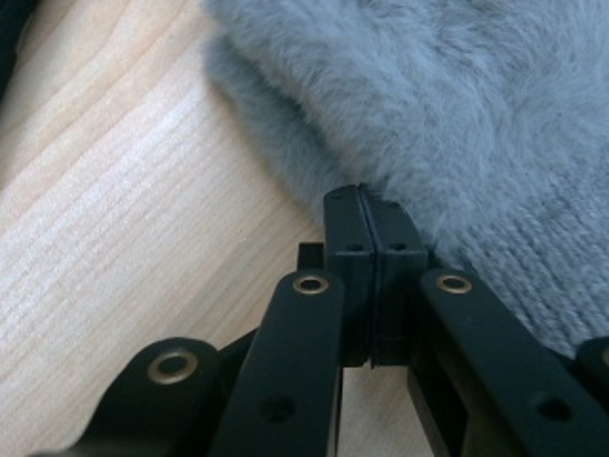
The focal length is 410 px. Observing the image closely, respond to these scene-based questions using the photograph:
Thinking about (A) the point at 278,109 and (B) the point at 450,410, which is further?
(A) the point at 278,109

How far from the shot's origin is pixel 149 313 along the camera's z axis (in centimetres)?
12.2

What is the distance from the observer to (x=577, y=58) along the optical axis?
0.131 metres

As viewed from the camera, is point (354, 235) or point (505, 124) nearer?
point (354, 235)

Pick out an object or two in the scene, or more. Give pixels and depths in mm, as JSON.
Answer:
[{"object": "mitten", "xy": [499, 124], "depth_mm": 121}]

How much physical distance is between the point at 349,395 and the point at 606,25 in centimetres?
14.9

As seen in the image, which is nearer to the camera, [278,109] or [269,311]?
[269,311]

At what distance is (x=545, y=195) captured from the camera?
0.396 ft

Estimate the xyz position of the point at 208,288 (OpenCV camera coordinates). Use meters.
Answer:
(-0.029, 0.018, 0.127)

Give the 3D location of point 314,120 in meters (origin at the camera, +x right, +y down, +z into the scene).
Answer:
(0.003, -0.031, 0.120)

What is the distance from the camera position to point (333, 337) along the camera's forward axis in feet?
0.205

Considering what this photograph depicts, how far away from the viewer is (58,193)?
0.421 feet

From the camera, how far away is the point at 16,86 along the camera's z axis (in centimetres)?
13.7

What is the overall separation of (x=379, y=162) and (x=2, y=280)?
108 millimetres

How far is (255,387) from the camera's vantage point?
0.177 feet

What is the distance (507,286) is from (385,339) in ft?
0.124

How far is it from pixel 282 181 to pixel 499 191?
0.218 feet

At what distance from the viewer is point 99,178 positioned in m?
0.132
